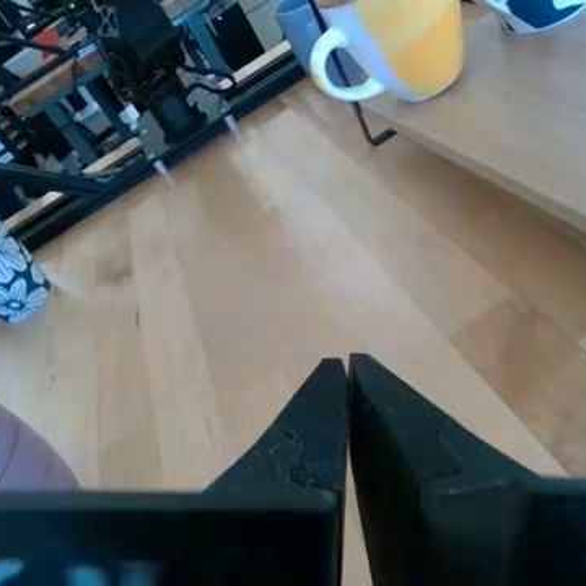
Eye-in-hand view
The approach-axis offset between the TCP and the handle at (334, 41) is 32.5 centimetres.
